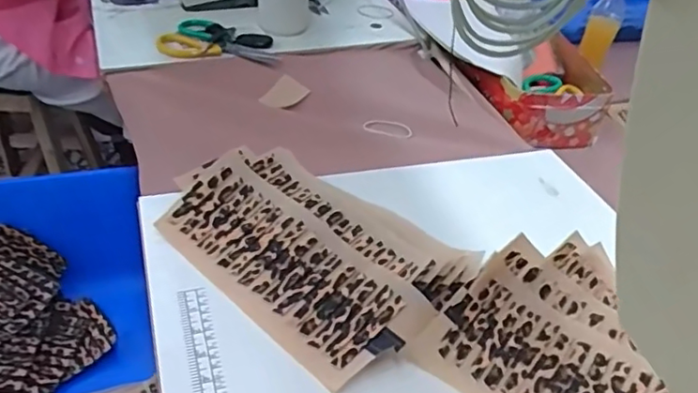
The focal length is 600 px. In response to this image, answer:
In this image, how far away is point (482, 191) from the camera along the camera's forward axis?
759mm

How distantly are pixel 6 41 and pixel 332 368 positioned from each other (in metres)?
0.987

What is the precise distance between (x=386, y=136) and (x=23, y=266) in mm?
543

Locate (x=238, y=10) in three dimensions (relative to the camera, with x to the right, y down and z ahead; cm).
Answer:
(-19.4, -32.7, 105.9)

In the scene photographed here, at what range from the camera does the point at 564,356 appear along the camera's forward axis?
1.692 ft

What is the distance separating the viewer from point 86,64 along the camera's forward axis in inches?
48.21

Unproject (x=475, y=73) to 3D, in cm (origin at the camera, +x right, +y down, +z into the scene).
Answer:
(21.1, -20.5, 101.2)

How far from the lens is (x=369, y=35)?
3.323 ft

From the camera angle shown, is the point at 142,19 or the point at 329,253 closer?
the point at 329,253

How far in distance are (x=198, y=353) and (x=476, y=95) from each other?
62.8cm

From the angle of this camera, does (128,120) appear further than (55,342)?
Yes

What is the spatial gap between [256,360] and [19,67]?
0.943 metres

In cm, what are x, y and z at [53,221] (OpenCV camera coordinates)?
(-42.3, 3.6, 85.9)

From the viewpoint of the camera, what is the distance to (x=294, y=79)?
883mm

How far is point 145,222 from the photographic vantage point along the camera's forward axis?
62.3 centimetres

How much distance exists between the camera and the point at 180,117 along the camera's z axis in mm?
864

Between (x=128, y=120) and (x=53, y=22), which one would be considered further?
(x=53, y=22)

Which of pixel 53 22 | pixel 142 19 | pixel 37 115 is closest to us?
pixel 142 19

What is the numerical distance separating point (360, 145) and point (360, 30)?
30.1cm

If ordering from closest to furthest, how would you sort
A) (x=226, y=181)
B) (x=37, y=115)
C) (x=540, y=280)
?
(x=540, y=280), (x=226, y=181), (x=37, y=115)

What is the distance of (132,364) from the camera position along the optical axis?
0.859 metres

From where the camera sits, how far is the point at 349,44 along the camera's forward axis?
0.985 meters

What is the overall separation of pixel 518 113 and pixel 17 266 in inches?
30.11
